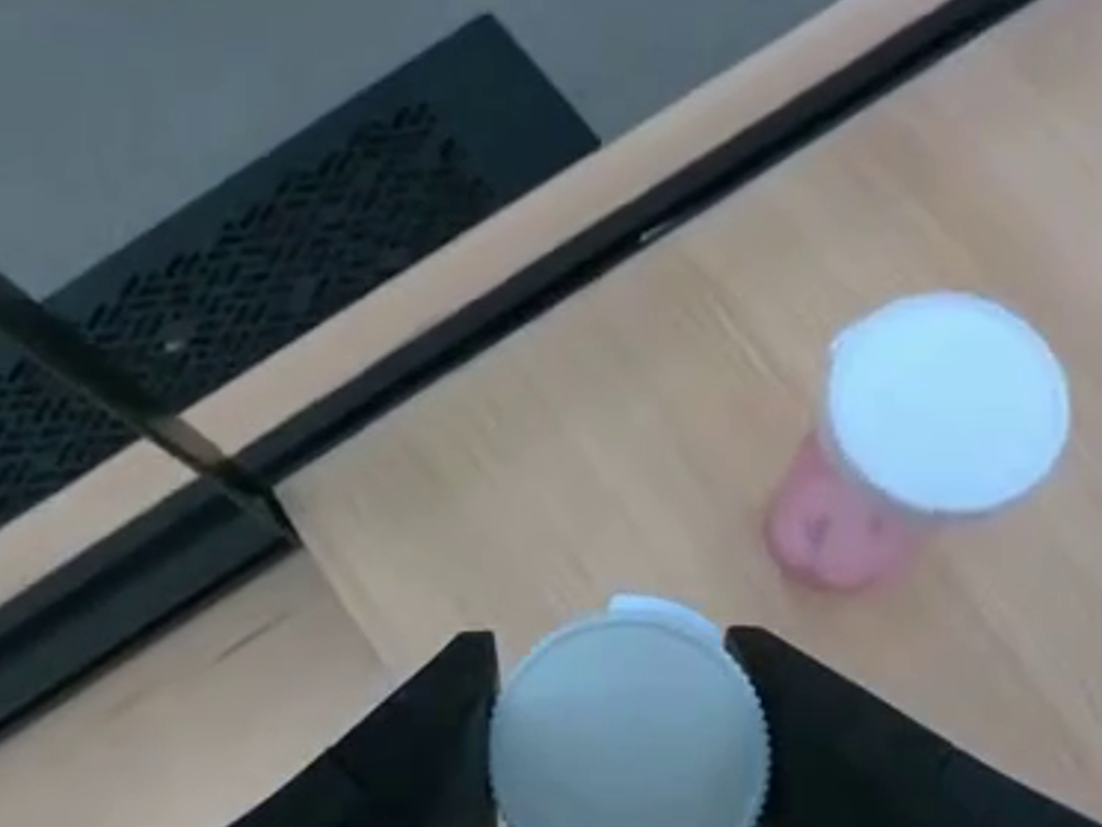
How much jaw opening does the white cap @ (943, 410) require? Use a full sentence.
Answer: The span of the white cap @ (943, 410) from edge to edge is 2.6 cm.
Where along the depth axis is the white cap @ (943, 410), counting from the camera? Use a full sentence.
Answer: Seen from the camera, the white cap @ (943, 410) lies at a depth of 10.5 cm.
